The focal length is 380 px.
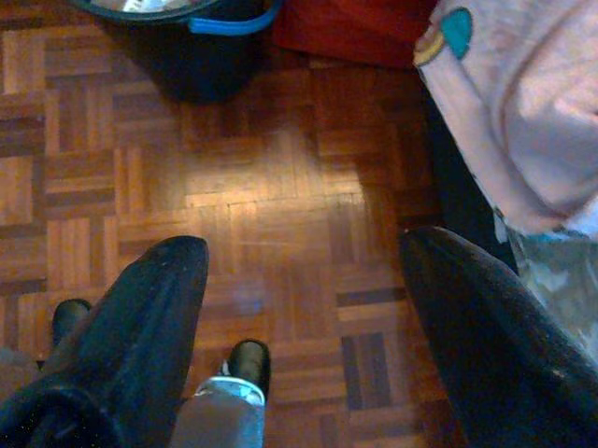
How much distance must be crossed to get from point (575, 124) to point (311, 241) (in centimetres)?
44.3

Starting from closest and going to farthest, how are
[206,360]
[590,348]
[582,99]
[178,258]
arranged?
[178,258], [582,99], [590,348], [206,360]

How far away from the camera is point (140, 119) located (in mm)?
700

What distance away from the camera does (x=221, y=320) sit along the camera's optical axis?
648mm

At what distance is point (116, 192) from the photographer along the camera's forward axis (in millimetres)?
681

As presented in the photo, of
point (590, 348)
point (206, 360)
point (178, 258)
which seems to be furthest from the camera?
point (206, 360)

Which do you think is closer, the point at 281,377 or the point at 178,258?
the point at 178,258

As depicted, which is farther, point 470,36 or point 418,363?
point 418,363

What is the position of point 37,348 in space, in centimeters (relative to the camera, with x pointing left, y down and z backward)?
(45.2, 21.6, -65.2)

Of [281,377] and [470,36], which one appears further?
[281,377]

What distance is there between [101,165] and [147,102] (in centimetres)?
14.6

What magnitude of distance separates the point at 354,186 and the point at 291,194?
116 millimetres

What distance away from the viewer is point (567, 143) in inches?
11.27

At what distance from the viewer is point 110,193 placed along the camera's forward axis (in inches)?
26.82

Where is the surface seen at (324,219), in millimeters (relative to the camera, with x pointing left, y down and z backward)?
(-48, -7, -675)

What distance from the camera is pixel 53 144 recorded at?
2.271 feet

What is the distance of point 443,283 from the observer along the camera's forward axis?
81mm

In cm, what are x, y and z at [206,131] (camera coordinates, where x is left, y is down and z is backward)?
(17.0, -17.3, -69.9)

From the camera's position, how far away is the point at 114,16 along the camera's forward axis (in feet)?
1.395

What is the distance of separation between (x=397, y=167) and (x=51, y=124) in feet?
2.122

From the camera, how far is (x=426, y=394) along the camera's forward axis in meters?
0.634

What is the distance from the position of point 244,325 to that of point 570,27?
1.879 feet

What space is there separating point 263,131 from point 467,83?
0.396m
